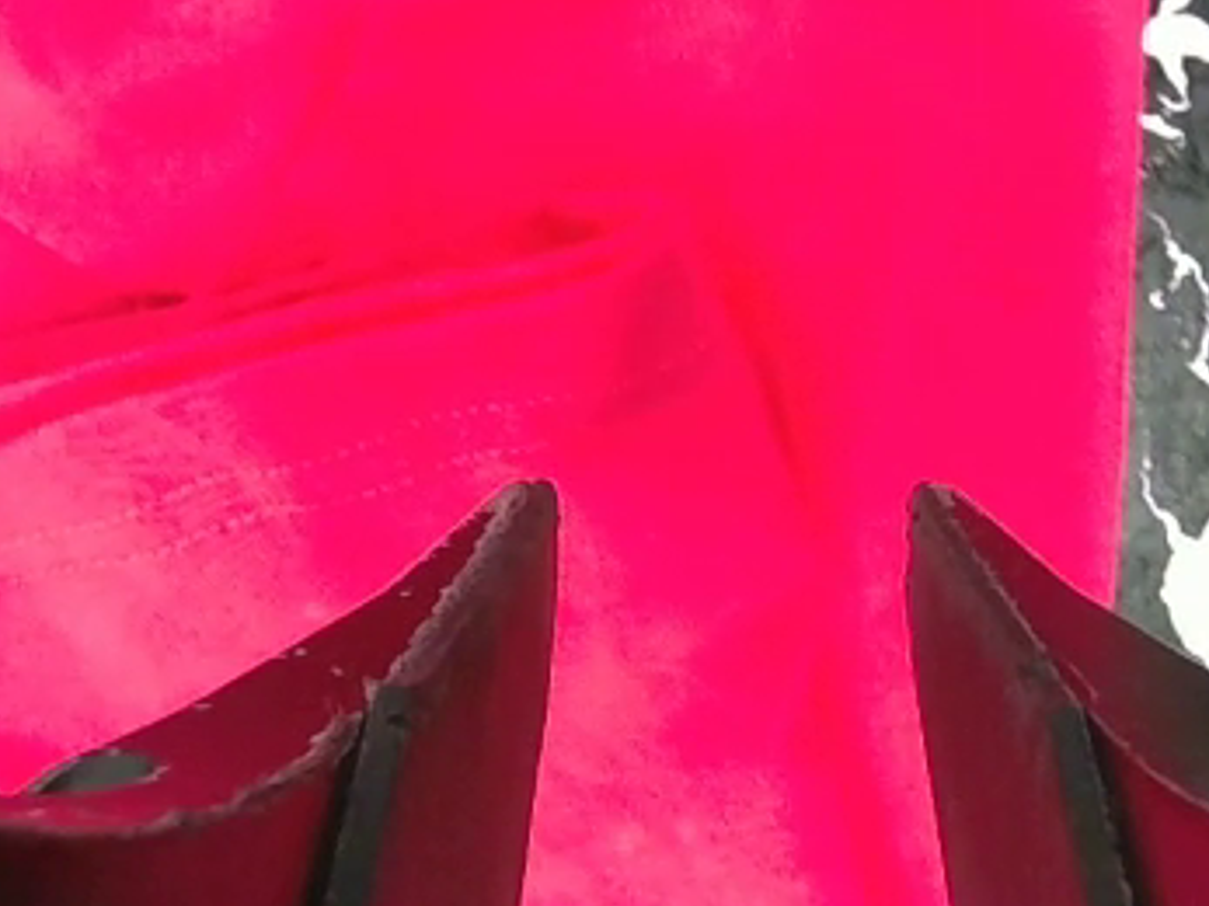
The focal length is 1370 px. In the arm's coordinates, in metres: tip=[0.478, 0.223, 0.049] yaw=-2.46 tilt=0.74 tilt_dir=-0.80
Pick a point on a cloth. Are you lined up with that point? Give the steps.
Cloth: at (318, 12)
Spot straight below the gripper: (747, 451)
Error right in the image ≈ -0.053 m
Error up in the image ≈ 0.057 m
Image right, in the arm's axes = (cos(yaw), sin(yaw)) = (cos(-2.46), sin(-2.46)) = (-0.777, -0.630)
Image up, in the arm's axes = (-sin(yaw), cos(yaw)) = (0.630, -0.777)
Move = error right * image right + error up * image up = -0.053 * (-0.777, -0.630) + 0.057 * (0.630, -0.777) = (0.077, -0.011) m
New position = tip + move = (0.478, 0.223) + (0.077, -0.011) = (0.555, 0.212) m
Length of the move = sqrt(0.077^2 + (-0.011)^2) = 0.078 m
Lined up (within 0.02 m)? 0.078 >= 0.02, so no
